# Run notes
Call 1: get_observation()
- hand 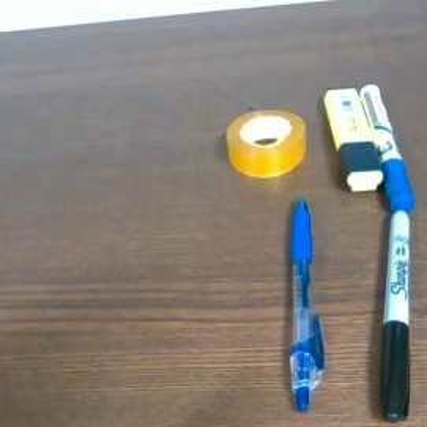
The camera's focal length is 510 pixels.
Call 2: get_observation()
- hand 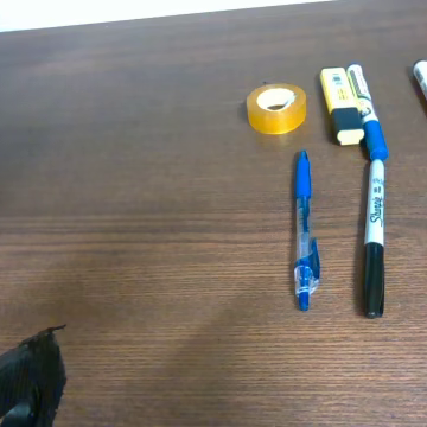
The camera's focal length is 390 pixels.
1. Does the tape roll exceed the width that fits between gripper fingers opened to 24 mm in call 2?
yep
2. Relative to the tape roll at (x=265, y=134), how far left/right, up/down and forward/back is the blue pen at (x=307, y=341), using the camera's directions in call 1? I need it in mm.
right 14 mm, down 130 mm, back 105 mm
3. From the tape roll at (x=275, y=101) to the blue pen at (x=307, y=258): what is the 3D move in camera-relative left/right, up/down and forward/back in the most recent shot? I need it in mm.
right 14 mm, down 132 mm, back 108 mm
